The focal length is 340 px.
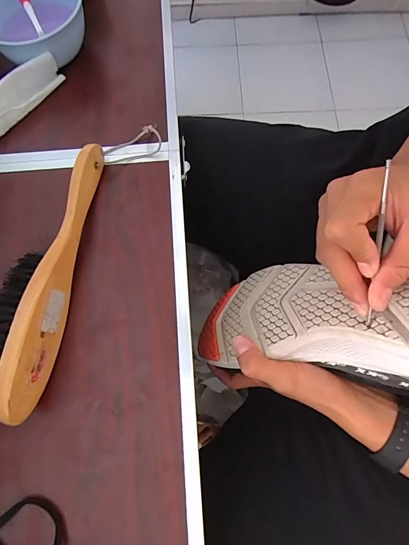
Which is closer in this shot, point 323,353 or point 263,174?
point 323,353

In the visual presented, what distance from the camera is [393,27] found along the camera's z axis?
3.755 feet

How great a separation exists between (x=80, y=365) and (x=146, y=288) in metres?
0.09

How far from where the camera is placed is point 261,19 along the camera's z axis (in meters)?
1.11

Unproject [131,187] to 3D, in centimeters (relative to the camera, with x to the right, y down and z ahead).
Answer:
(-7.2, -8.2, 31.9)

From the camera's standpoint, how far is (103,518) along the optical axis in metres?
0.26

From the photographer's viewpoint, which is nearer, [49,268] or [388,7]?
[49,268]

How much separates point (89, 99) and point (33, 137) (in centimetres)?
7.4

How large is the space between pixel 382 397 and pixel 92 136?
1.204 feet

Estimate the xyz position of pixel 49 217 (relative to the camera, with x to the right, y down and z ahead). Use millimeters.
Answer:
(-153, -55, 317)

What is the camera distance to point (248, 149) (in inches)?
15.62

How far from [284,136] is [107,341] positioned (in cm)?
30.2

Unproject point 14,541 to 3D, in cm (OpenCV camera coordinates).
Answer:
(-14.0, 19.7, 24.7)

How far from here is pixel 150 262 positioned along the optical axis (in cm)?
29.7

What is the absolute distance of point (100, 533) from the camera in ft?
0.83

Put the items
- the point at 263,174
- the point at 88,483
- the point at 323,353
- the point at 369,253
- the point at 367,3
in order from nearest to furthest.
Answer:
the point at 369,253
the point at 88,483
the point at 323,353
the point at 263,174
the point at 367,3

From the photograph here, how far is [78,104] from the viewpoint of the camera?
349 mm

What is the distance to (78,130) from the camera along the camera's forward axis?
339mm

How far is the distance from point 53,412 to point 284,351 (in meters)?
0.20

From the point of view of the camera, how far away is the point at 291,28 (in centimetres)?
112.8

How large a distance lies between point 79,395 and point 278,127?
0.35 metres

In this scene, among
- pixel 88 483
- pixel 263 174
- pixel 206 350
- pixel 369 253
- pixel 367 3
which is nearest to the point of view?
pixel 369 253

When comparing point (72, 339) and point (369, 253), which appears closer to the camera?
point (369, 253)
